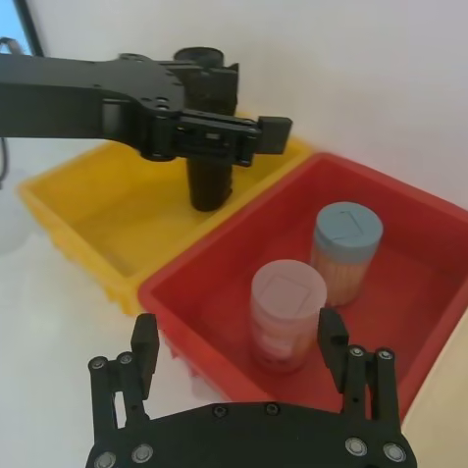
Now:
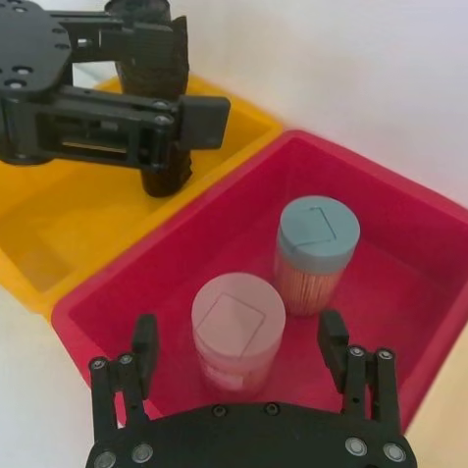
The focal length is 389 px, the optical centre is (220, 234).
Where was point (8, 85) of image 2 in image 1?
[158, 108]
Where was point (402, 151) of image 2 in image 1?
[414, 167]
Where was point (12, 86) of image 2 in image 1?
[161, 109]
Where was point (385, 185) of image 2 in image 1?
[400, 195]
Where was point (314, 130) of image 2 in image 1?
[338, 152]
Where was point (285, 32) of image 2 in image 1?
[313, 73]
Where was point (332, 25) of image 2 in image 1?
[352, 67]
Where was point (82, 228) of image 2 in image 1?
[141, 236]
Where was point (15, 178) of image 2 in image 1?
[85, 194]
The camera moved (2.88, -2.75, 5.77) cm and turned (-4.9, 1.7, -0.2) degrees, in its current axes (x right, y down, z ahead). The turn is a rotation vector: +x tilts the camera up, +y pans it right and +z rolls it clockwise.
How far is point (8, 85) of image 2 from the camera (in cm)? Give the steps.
Match in image 1: (158, 108)
Lens distortion: small
Without the rotation = (158, 108) rotated by (4.9, -1.7, 0.2) degrees = (144, 69)
Disparity in x = 144 − 8 = 136 px
Pixels from centre = 144 − 220 = -76 px
Depth = (focal length × move right − pixels from centre × move ahead) ÷ disparity = (389 × 2.88 − (-76) × 5.77) ÷ 136 = (1120.32 − (-438.52)) ÷ 136 = 1558.84 ÷ 136 = 11.5 cm
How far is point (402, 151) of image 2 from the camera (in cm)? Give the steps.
Match in image 1: (414, 167)
Lens distortion: small
Without the rotation = (414, 167) rotated by (4.9, -1.7, 0.2) degrees = (403, 134)
Disparity in y = 134 − 151 = -17 px
Pixels from centre = 134 − 234 = -100 px
Depth = (focal length × move down − pixels from centre × move ahead) ÷ disparity = (389 × (-2.75) − (-100) × 5.77) ÷ (-17) = (-1069.75 − (-577)) ÷ (-17) = -492.75 ÷ (-17) = 29.0 cm
